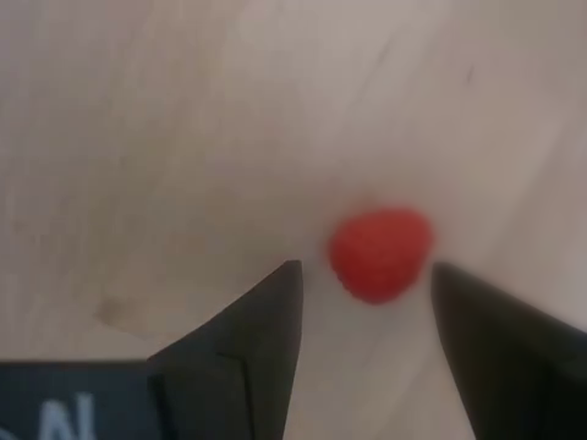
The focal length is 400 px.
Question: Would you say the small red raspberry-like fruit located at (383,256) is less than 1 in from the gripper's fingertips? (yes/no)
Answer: Yes

